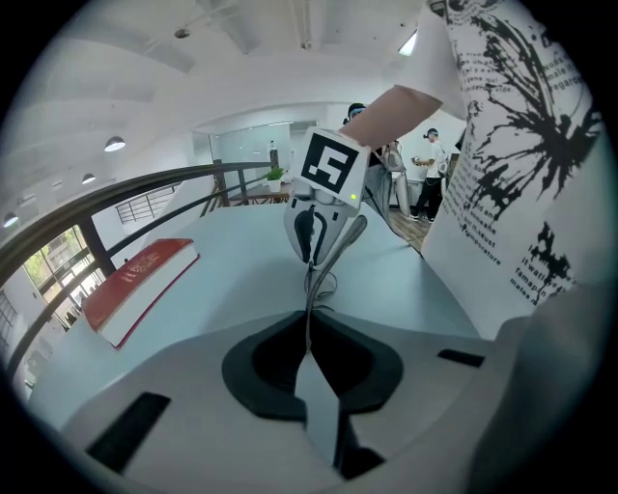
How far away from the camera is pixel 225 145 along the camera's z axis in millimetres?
4219

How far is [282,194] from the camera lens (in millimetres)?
1075

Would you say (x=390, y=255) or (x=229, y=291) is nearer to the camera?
(x=229, y=291)

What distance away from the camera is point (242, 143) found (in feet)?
13.911

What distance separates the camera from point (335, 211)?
203 millimetres

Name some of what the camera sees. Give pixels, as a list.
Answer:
- thin wire [311, 286]

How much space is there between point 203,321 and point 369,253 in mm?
335

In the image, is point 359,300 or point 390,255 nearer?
point 359,300

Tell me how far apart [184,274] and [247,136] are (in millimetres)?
5671

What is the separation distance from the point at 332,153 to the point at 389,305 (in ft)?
0.705

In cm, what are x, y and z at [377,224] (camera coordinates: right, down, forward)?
(22.4, -5.9, 44.5)

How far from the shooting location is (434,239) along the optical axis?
0.829 feet

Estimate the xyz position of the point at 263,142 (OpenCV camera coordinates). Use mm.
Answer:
(-1537, -3426, 4282)

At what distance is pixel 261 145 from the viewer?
14.178ft

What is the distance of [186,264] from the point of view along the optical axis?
11.08 inches

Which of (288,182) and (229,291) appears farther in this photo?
(288,182)

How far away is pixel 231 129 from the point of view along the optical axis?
388.3cm

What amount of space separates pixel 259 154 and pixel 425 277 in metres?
5.601
